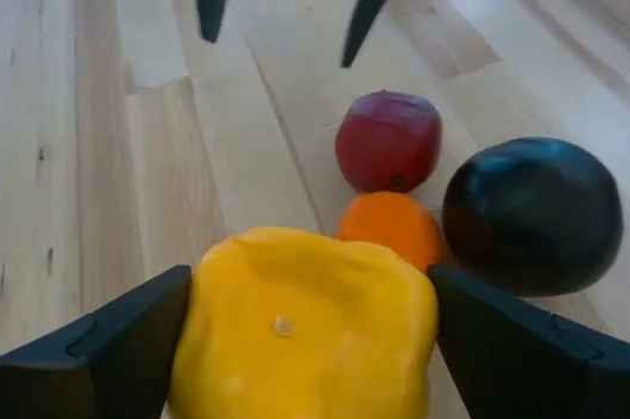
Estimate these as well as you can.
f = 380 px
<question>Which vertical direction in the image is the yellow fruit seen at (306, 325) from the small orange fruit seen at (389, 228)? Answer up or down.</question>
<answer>Down</answer>
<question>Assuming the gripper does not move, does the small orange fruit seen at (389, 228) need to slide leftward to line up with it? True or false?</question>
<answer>True</answer>
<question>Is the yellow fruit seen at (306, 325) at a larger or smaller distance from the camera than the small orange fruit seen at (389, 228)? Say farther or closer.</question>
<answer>Closer</answer>
